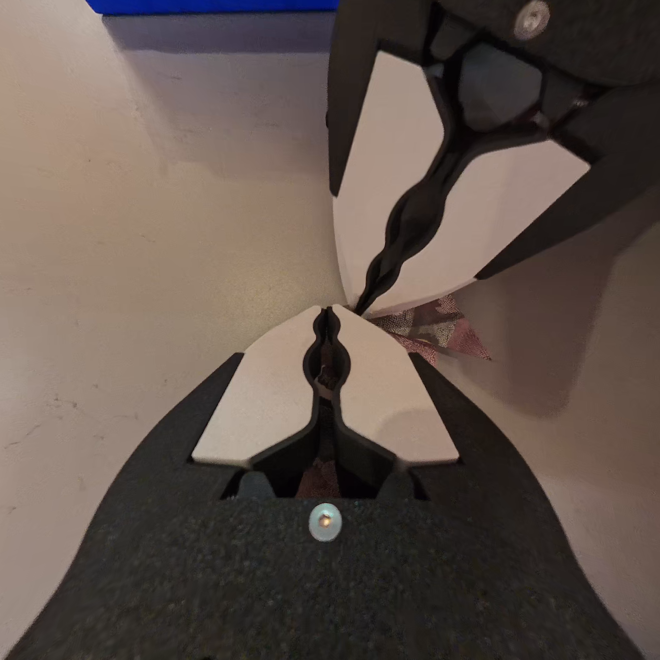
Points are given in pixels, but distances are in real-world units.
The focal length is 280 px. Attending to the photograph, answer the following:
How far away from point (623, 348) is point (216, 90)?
0.886 feet

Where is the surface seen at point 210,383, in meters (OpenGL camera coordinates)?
(-0.036, -0.016, -0.083)

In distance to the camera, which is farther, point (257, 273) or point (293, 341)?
point (257, 273)

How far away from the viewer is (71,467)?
14.1 centimetres

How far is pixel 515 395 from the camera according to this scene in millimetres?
135

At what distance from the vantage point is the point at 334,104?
0.085m

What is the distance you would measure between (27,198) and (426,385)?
24.9 centimetres

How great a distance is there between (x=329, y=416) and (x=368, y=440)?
0.074 meters

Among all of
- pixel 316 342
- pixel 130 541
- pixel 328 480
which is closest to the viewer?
pixel 130 541

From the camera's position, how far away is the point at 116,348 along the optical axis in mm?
150

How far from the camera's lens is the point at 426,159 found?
3.30 inches

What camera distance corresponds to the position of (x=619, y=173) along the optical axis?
68 millimetres

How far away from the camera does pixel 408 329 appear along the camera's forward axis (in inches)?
5.63

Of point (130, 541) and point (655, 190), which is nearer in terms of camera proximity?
point (130, 541)

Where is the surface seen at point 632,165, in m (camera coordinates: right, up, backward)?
(0.072, 0.039, -0.066)

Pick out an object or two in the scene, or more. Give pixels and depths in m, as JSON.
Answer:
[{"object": "matte beige worktop", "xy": [161, 214], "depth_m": 0.162}]

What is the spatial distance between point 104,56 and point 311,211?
182 millimetres

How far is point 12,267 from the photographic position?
0.162 m
